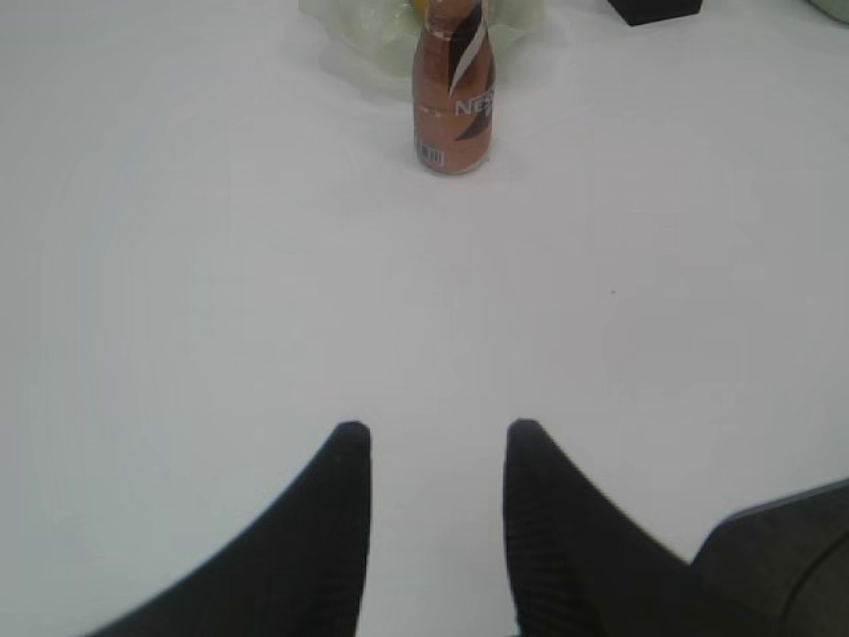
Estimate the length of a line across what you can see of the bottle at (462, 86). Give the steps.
Physical size ≈ 5.4 cm
Edge pixels: (413, 86), (492, 86)
Size in pixels = 492 − 413 = 79 px
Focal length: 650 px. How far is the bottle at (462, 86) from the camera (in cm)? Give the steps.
Distance = focal length × physical size ÷ size in pixels = 650 × 5.4 ÷ 79 = 44.4 cm
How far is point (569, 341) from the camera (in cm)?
40.6
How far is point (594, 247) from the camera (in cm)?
45.0
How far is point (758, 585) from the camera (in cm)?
32.4
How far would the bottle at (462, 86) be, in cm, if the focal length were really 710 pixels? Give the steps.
Distance = focal length × physical size ÷ size in pixels = 710 × 5.4 ÷ 79 = 48.5 cm
